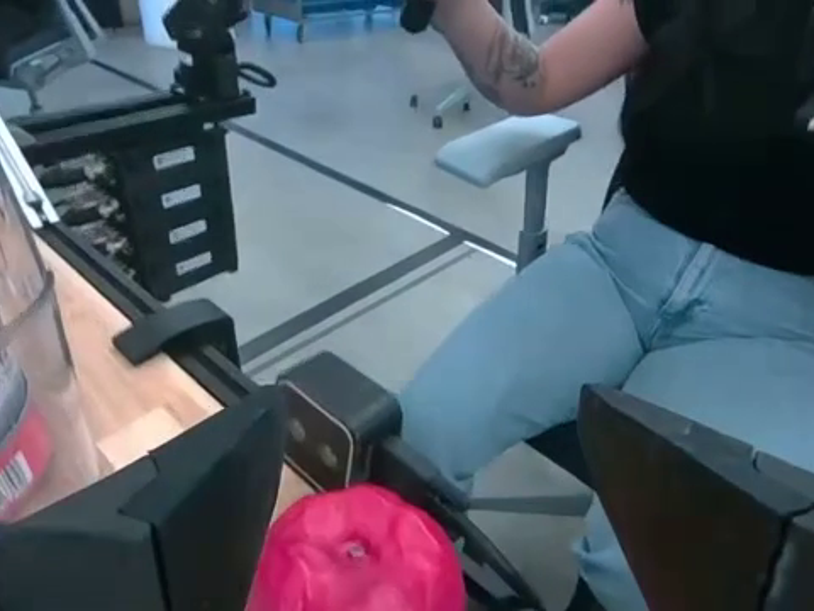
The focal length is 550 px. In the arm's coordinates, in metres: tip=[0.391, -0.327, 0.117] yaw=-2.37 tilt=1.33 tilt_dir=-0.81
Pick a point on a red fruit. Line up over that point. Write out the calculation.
Red fruit: at (358, 552)
Spot straight below the gripper: (421, 593)
Gap right in the picture ≈ -0.017 m
Gap up in the picture ≈ 0.012 m
Picture right, in the arm's axes = (cos(yaw), sin(yaw)) = (cos(-2.37), sin(-2.37)) = (-0.717, -0.697)
Picture up, in the arm's axes = (-sin(yaw), cos(yaw)) = (0.697, -0.717)
Move = gap right * picture right + gap up * picture up = -0.017 * (-0.717, -0.697) + 0.012 * (0.697, -0.717) = (0.021, 0.003) m
Target = tip + move = (0.391, -0.327) + (0.021, 0.003) = (0.412, -0.324) m
Length of the move = sqrt(0.021^2 + 0.003^2) = 0.021 m
Lined up already (within 0.02 m)? 0.021 >= 0.02, so no
